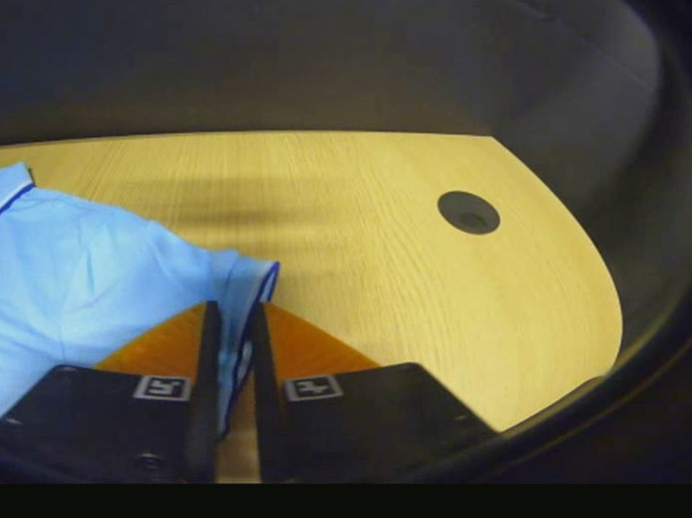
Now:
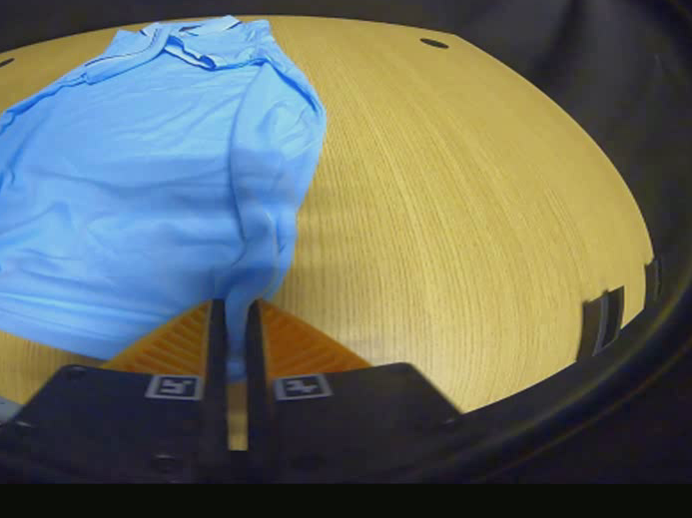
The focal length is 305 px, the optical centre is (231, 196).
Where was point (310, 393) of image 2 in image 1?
on the gripper
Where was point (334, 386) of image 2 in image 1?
on the gripper
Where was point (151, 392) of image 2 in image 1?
on the gripper
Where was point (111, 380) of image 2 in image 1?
on the gripper
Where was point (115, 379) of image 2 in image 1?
on the gripper
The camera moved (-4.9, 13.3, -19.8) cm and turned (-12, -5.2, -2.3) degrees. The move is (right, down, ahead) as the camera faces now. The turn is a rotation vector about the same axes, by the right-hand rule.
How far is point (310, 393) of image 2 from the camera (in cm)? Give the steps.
In image 1: it moves with the camera, so can't triangulate
Depth ≈ 6.1 cm
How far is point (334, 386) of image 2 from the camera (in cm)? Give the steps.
In image 1: it moves with the camera, so can't triangulate
Depth ≈ 6.3 cm
